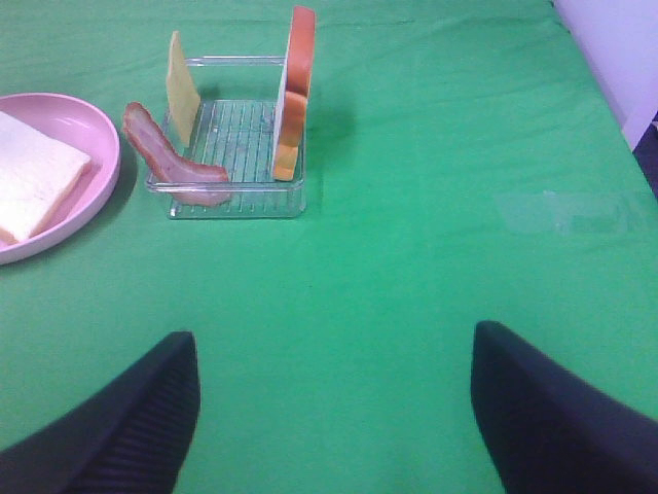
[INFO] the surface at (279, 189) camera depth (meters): 0.447
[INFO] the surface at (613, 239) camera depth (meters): 0.451
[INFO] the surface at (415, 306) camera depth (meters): 0.408
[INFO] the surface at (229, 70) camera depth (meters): 0.610
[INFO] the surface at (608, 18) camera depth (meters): 0.605
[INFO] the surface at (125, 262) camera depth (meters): 0.433
